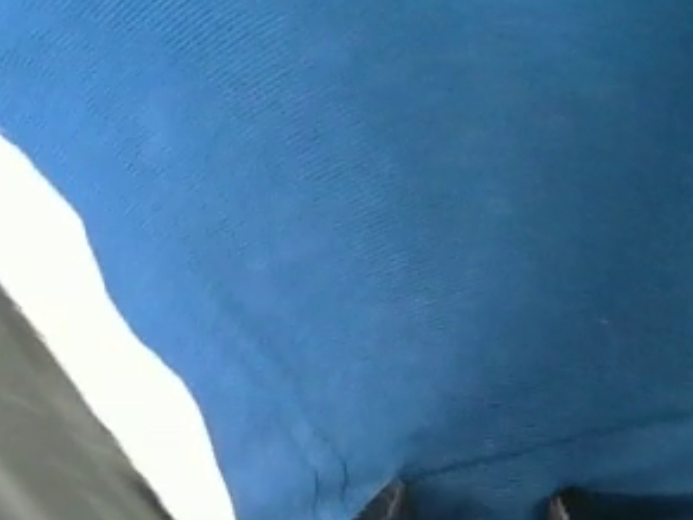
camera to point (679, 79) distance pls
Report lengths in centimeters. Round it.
Roughly 10 cm.
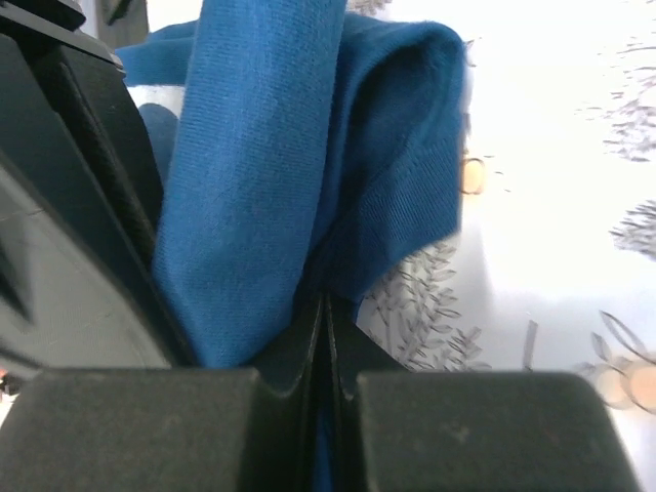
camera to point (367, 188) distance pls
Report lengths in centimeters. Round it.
Roughly 12 cm.
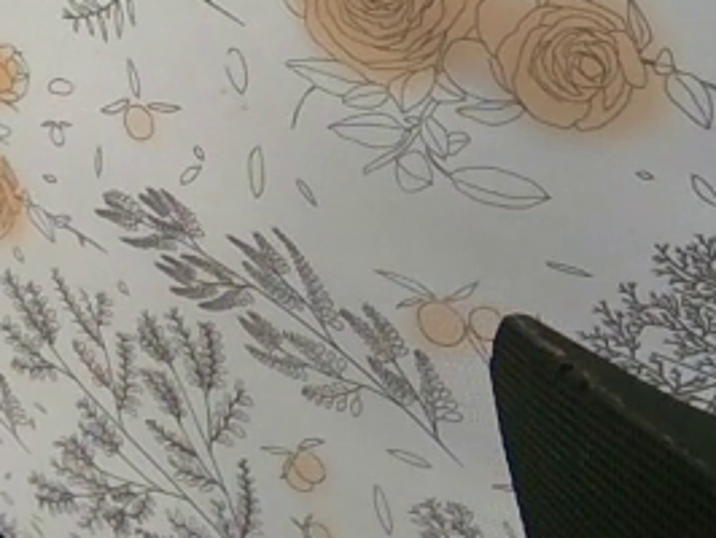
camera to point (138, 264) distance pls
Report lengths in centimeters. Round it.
Roughly 28 cm.
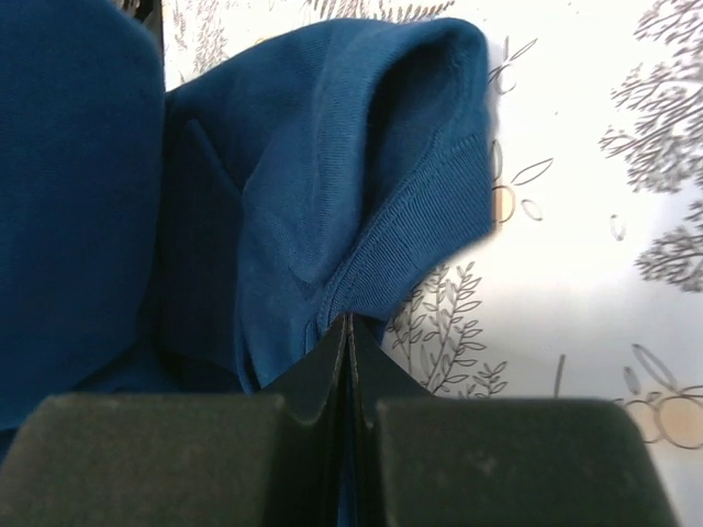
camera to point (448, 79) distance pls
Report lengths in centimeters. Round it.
Roughly 11 cm.
